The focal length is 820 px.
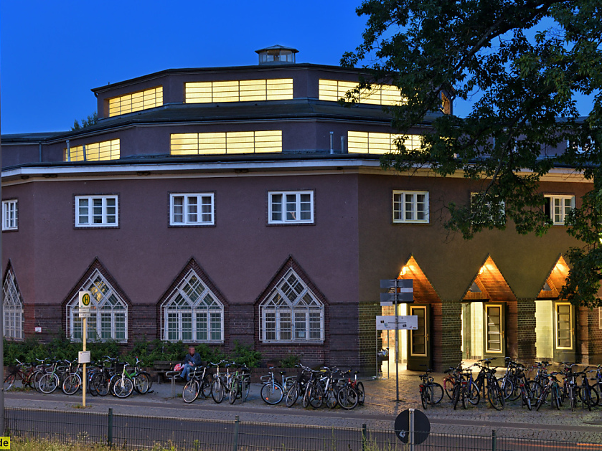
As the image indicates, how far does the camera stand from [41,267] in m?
27.1

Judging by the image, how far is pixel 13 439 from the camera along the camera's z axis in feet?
44.0

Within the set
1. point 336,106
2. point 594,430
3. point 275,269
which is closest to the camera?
point 594,430

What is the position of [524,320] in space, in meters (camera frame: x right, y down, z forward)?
(7.72, 3.28, 28.44)

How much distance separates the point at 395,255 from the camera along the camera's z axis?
26.3 meters

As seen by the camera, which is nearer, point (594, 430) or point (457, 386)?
point (594, 430)

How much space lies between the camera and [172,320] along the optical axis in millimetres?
26512

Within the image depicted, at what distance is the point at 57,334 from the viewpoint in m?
26.9

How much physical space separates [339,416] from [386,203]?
31.3 ft

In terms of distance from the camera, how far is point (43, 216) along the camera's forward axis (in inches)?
1070

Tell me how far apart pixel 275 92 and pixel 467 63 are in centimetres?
1145

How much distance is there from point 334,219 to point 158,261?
5.90m

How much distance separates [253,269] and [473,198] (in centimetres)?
767

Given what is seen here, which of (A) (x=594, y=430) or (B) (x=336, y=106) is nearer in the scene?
(A) (x=594, y=430)

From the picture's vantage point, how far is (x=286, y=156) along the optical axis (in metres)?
26.3

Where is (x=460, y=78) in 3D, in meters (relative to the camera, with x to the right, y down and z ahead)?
(4.08, -3.77, 21.04)

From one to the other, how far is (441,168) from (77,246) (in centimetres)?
1243

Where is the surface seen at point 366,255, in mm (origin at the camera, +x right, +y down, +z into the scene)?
(2048, 945, 25760)

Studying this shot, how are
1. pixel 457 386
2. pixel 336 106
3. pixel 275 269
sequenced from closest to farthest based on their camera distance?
pixel 457 386, pixel 275 269, pixel 336 106

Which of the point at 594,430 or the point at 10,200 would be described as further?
the point at 10,200

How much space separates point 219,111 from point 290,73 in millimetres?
3103

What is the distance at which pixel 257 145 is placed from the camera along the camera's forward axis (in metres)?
29.7

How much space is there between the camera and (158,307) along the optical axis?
26525 millimetres
